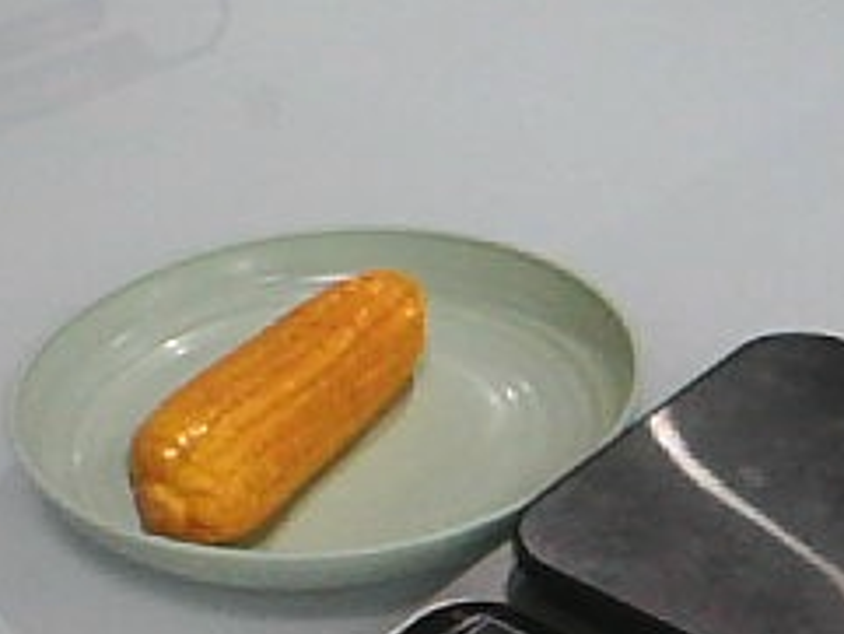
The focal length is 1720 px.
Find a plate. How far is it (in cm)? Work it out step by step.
Pixel: (523, 380)
Endpoints: (18, 453), (631, 365)
Apparent size = √((631 − 18)² + (453 − 365)²) = 619 px
Actual size ≈ 19.3 cm
Distance from the camera = focal length × actual size / apparent size = 1720 × 19.3 / 619 = 53.6 cm
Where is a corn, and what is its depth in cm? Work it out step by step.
Pixel: (250, 432)
Endpoints: (231, 353), (332, 460)
Apparent size = √((332 − 231)² + (460 − 353)²) = 147 px
Actual size ≈ 4.4 cm
Distance from the camera = focal length × actual size / apparent size = 1720 × 4.4 / 147 = 51.5 cm
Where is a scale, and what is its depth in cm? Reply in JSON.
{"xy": [821, 600], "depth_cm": 42.0}
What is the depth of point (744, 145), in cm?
73.9
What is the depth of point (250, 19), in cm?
90.9
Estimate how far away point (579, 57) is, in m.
0.835
